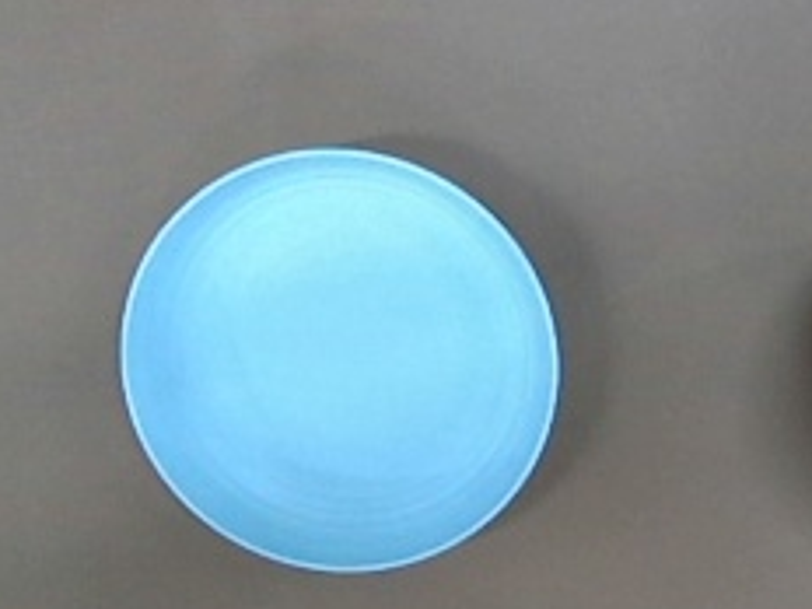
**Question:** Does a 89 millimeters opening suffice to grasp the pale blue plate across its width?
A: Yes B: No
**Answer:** B

